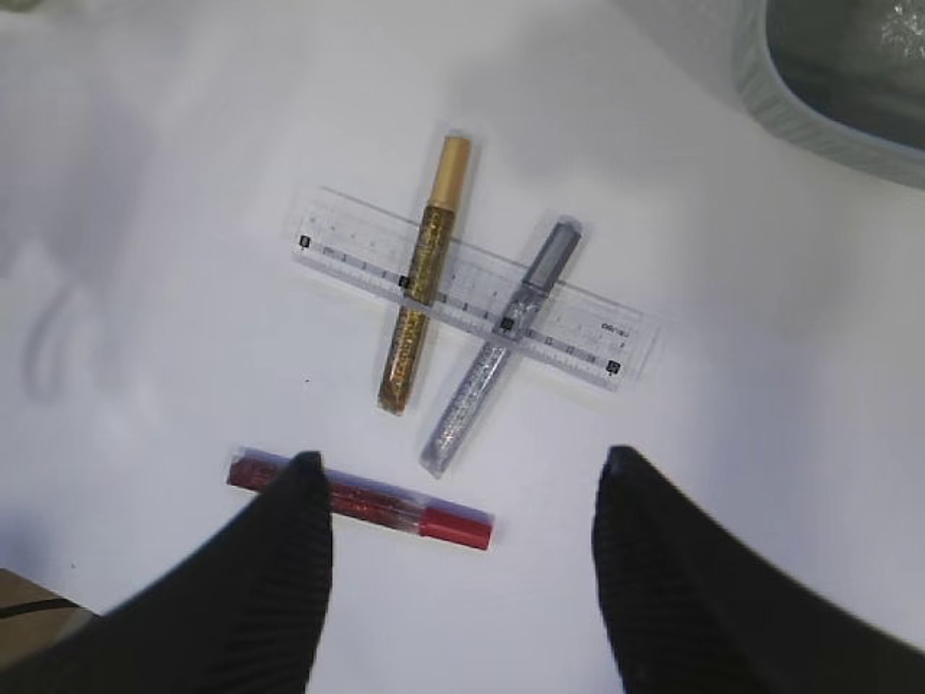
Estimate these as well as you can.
Is the ruler at (470, 286) inside 160 millimeters of the manipulator's finger tips?
A: Yes
B: No
B: No

